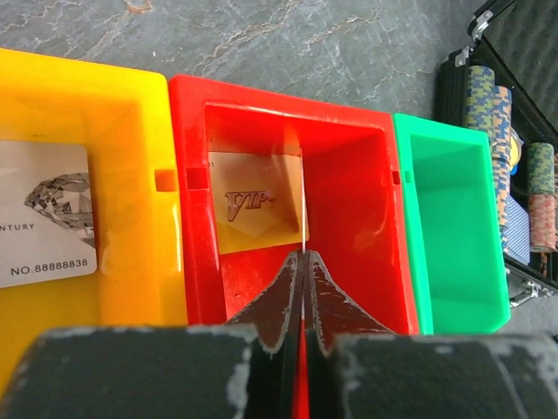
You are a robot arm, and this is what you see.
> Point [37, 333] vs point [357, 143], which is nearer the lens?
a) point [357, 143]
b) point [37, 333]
b
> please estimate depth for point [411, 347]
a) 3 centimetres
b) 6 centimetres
a
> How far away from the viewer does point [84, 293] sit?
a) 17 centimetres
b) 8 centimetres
a
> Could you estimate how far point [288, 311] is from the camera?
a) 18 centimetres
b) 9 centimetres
b
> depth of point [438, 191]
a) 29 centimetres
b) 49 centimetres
a
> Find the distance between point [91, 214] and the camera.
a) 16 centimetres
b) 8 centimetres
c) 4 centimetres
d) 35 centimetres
a
